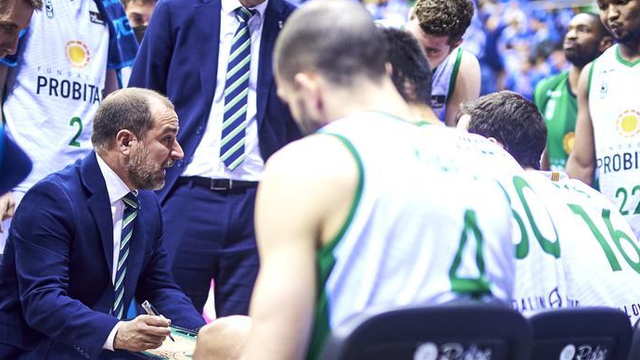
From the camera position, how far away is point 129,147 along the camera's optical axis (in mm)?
3470

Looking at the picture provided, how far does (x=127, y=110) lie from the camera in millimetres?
3497

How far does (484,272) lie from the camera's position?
2105 millimetres

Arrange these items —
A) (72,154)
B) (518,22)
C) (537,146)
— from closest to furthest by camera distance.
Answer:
(537,146), (72,154), (518,22)

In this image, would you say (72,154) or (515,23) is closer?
(72,154)

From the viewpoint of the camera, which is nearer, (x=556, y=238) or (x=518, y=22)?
(x=556, y=238)

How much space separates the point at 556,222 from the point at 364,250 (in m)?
1.31

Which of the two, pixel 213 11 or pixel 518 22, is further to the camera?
pixel 518 22

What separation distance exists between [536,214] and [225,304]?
4.86ft

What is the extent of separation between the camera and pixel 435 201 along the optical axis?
78.9 inches

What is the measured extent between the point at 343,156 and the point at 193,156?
2162 millimetres

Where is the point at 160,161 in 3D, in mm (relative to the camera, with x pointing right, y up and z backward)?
(-476, 54, -3498)

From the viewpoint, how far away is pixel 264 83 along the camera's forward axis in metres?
4.09

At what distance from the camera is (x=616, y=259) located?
10.3 feet

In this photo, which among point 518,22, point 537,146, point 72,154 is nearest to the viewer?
point 537,146

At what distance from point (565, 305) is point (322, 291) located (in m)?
1.10

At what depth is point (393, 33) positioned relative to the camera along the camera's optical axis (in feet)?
8.13

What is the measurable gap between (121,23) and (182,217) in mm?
1156

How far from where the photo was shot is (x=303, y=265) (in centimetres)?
189

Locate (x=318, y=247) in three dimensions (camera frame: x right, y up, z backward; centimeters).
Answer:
(0, -11, -194)

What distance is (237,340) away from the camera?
2604 millimetres

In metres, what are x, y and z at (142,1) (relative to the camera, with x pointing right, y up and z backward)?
(-0.90, 0.91, -5.98)

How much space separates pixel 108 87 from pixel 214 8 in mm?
780
